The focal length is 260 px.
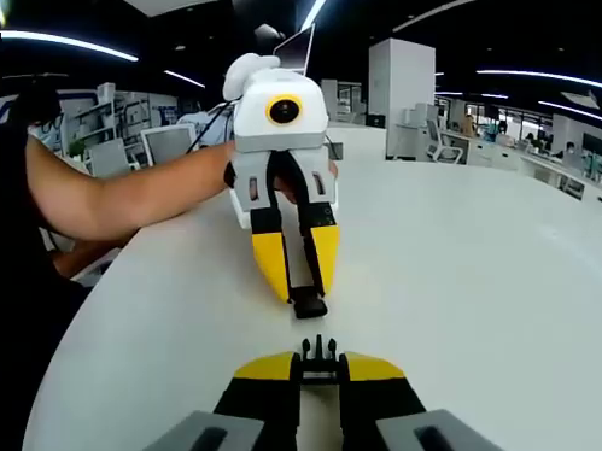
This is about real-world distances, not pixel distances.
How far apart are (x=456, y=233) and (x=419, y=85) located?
507.4cm

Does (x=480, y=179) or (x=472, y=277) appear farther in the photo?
(x=480, y=179)

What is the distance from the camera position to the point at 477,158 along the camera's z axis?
235.1 centimetres

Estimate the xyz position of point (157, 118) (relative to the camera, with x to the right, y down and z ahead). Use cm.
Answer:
(-361.4, -271.2, 521.1)

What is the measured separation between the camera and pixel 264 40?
1.166m

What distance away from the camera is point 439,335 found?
0.132 m

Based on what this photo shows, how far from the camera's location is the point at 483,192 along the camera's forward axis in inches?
16.25

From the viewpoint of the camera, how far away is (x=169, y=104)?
216.80 inches

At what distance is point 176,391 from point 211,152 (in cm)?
26.8

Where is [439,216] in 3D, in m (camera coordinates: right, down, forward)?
(0.183, -0.015, 0.301)

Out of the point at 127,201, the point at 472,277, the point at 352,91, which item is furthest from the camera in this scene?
the point at 352,91

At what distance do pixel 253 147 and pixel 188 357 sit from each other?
0.156 metres

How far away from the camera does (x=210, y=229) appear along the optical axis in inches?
11.54

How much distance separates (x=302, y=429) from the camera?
0.089 meters

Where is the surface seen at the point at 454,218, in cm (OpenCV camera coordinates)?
(20.4, -1.2, 29.6)

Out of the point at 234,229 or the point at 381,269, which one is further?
the point at 234,229

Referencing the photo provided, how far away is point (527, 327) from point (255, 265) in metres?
0.232

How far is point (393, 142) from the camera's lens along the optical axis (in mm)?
4375

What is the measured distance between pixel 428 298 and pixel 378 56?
220.27 inches

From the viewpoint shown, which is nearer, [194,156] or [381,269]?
[381,269]

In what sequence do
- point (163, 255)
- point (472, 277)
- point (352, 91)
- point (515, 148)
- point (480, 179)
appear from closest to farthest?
1. point (472, 277)
2. point (163, 255)
3. point (480, 179)
4. point (515, 148)
5. point (352, 91)

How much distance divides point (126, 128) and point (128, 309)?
19.591ft

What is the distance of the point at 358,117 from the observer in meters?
5.219
